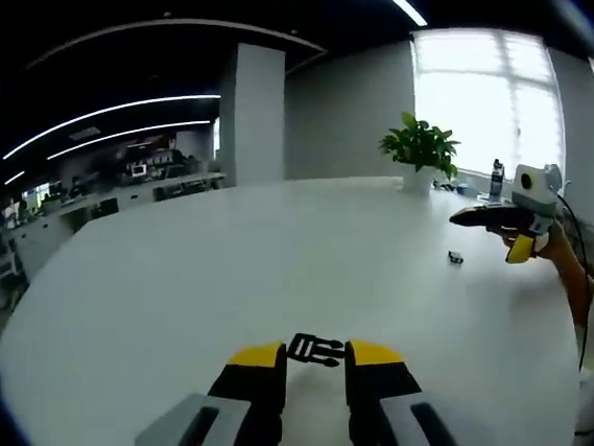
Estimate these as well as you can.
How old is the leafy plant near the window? I can't tell the plant's age from this photo.
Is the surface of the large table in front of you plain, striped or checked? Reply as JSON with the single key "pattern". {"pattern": "plain"}
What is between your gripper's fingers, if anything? A black plastic buckle piece
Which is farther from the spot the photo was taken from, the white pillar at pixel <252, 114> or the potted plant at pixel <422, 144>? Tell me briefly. The white pillar is further.
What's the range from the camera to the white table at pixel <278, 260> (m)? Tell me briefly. It's 0.28 metres away.
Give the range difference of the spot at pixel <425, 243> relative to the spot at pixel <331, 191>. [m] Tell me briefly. -0.46 metres.
